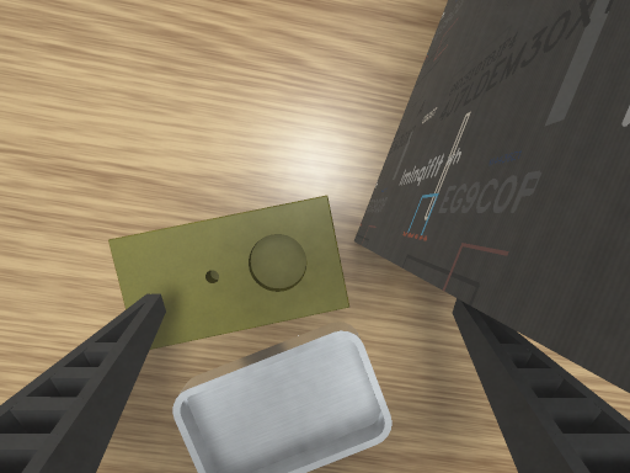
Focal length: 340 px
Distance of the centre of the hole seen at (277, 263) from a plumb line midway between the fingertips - 0.6 in
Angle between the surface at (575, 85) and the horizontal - 90°
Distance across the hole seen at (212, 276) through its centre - 0.2 in
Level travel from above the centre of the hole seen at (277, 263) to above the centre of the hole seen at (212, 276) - 1.0 in
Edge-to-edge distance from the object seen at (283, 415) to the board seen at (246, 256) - 0.3 in
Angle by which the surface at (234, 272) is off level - 0°
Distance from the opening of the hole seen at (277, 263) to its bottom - 0.2 in
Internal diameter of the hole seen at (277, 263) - 0.9 in
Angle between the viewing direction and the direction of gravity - 5°
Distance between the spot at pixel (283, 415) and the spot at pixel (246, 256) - 2.6 in
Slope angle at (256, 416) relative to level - 0°
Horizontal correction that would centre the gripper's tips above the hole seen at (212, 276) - 1.4 in
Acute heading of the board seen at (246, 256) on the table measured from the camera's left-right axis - 12°
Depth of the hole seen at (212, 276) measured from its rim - 0.3 in
